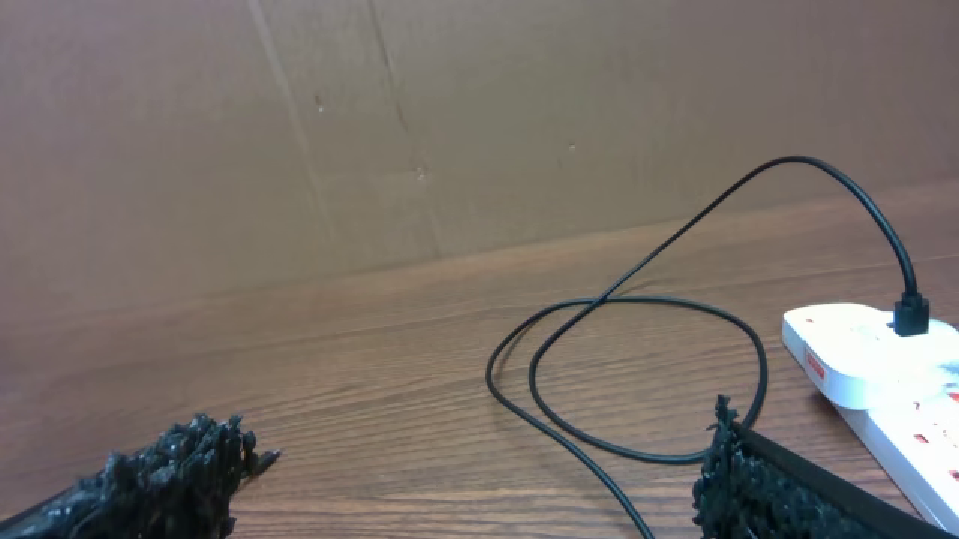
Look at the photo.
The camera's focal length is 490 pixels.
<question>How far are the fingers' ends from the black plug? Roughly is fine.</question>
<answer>Approx. 28 cm</answer>
